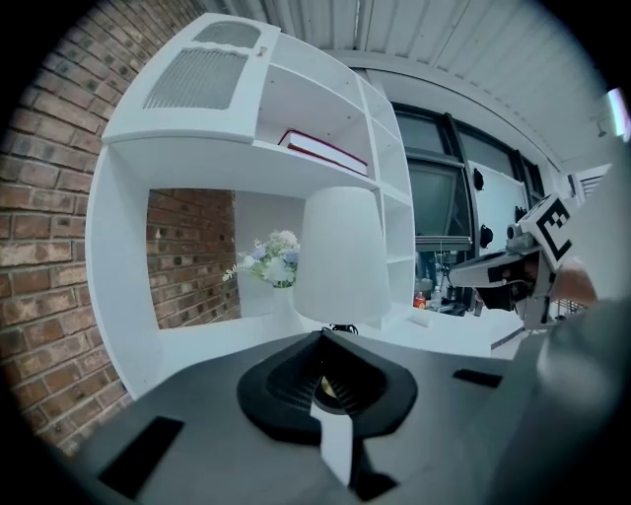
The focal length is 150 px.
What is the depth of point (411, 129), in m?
1.101
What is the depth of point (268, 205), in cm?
92.8
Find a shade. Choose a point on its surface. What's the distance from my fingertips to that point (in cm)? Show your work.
Where the fingertips would meet: at (327, 322), depth ≈ 11.0 cm
Shade: at (343, 256), depth ≈ 17.0 cm
Forward = object depth − fingertip depth = 17.0 − 11.0 = 6.0 cm
Right of the fingertips ≈ 2.2 cm
Down from the fingertips ≈ -5.0 cm
Total distance = √(forward² + right² + down²) = √(6.0² + 2.2² + (-5.0)²) = 8.1 cm
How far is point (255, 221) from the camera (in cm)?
92.0
